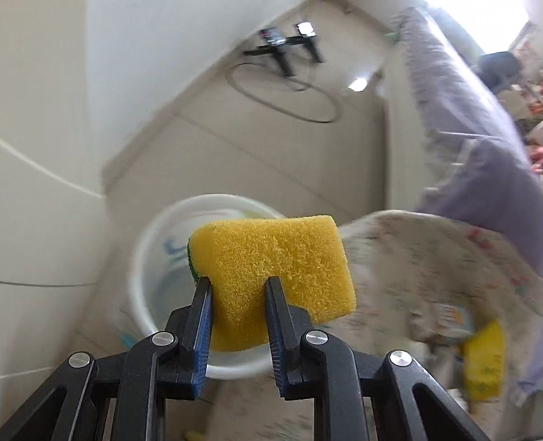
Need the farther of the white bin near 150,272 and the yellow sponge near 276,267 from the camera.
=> white bin
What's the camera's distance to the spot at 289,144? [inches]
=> 34.0
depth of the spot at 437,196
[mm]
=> 401
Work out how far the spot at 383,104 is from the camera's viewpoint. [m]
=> 1.320
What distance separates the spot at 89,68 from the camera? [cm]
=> 28.1
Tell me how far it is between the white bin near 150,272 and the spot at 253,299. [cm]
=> 19.9
